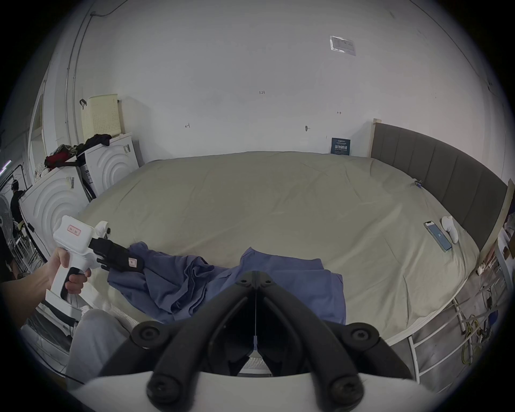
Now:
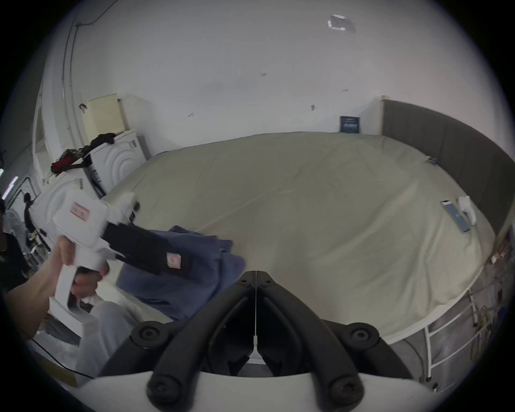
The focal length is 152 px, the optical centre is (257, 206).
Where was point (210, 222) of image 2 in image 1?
[203, 238]
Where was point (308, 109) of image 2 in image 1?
[302, 129]
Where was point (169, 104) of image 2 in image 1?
[167, 112]
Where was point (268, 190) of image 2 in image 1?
[259, 209]
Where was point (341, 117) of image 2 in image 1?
[333, 139]
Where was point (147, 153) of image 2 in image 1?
[140, 159]
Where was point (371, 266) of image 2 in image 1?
[353, 285]
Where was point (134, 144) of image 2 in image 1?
[128, 149]
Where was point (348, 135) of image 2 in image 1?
[339, 156]
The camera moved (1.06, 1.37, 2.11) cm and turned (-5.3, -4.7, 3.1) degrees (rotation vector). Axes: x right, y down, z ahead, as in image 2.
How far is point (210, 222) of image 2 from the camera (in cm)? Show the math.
Same point in image 1: (203, 238)
Lens distortion: small
Corrected for the turn = (203, 238) rotated by (5.3, 4.7, -3.1) degrees = (219, 225)
Disparity in x = 219 - 210 = 9 px, too small to triangulate
Estimated depth ≈ 35.0 cm
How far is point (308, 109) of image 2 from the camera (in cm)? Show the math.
Same point in image 1: (302, 129)
Lens distortion: too large to triangulate
Estimated depth ≈ 94.8 cm
